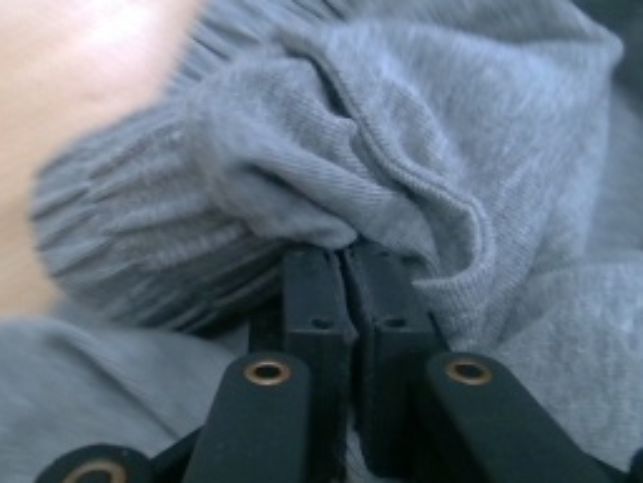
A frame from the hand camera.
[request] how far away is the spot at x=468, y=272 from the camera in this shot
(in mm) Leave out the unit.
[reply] 105
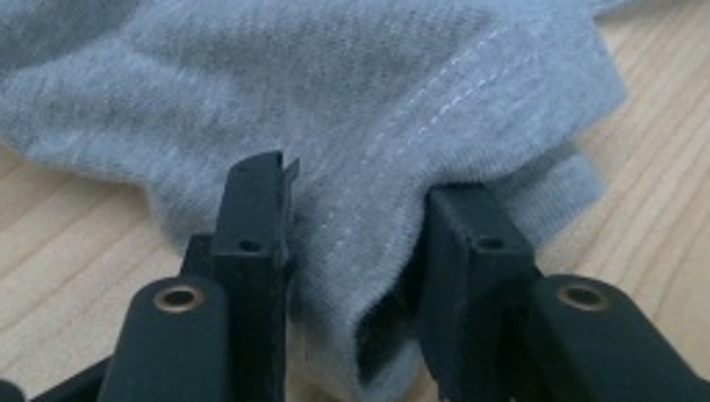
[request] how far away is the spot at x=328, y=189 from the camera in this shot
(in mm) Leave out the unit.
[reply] 92
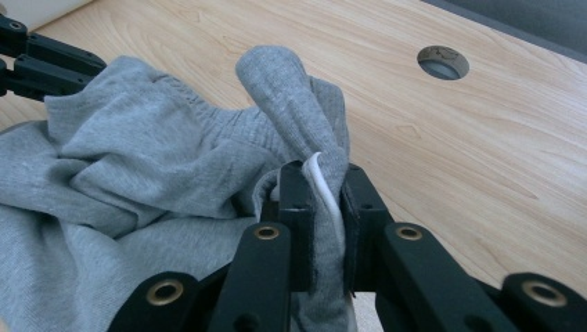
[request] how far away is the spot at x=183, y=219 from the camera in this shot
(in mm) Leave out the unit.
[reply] 180
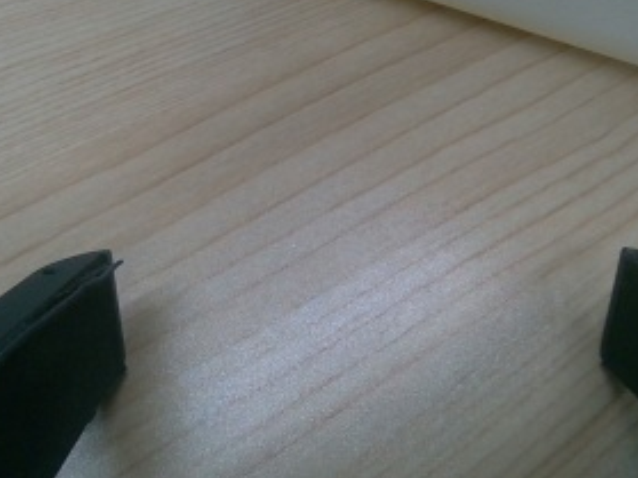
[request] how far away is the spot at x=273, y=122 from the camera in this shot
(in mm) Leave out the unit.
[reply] 123
